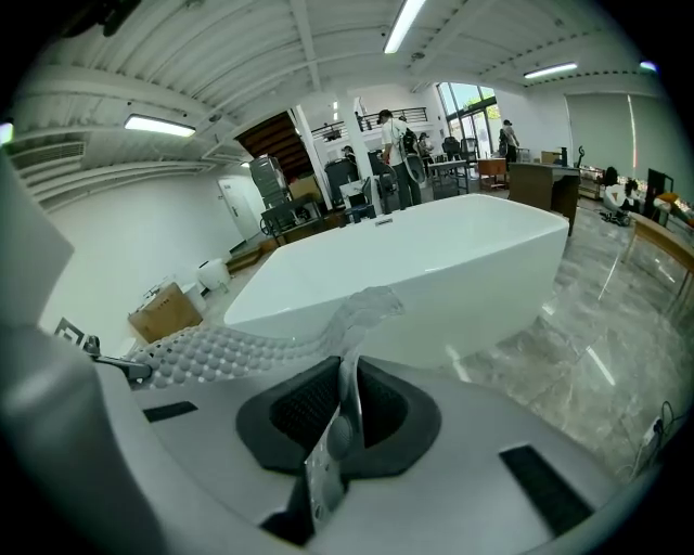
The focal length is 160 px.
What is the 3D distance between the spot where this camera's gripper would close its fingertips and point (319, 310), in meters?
0.34

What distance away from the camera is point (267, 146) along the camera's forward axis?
310.0cm

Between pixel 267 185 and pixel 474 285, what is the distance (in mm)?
3744

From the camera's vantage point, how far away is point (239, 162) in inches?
138.86

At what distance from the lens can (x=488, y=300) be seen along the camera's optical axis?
45.5cm

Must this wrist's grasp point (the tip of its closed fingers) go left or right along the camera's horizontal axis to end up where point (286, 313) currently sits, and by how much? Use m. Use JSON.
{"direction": "left", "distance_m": 0.158}

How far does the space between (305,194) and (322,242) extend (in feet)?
7.05

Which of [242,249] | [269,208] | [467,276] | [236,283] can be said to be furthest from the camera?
[242,249]

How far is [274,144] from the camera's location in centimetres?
313.1

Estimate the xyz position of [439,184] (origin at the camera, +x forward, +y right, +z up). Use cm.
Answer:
(301.2, 207.0, 194.3)

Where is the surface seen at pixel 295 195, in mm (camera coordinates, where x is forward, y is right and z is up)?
(2946, -957, 1529)

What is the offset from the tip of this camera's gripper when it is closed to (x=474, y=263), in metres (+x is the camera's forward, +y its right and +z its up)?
(0.274, 0.364, 0.080)

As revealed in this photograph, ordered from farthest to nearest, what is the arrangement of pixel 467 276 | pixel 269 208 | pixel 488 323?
1. pixel 269 208
2. pixel 488 323
3. pixel 467 276

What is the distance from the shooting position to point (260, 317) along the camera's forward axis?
45.5cm

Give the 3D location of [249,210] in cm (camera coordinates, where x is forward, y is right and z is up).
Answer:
(461.2, -301.6, 201.5)

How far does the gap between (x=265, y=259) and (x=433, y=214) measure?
10.196 feet

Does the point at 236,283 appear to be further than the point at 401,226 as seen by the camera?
Yes

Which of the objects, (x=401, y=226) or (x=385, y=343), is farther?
(x=401, y=226)

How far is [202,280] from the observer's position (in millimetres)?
2513

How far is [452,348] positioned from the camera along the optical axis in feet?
1.92

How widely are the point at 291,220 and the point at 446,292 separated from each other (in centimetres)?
328.4

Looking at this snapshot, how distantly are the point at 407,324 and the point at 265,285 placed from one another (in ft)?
2.13

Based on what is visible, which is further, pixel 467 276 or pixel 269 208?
pixel 269 208

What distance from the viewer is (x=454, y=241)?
33.72 inches

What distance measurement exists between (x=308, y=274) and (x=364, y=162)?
269.7 centimetres

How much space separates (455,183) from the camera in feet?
9.79

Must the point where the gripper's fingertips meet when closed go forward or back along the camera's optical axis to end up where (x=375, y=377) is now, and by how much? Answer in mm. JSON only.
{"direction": "back", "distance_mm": 29}
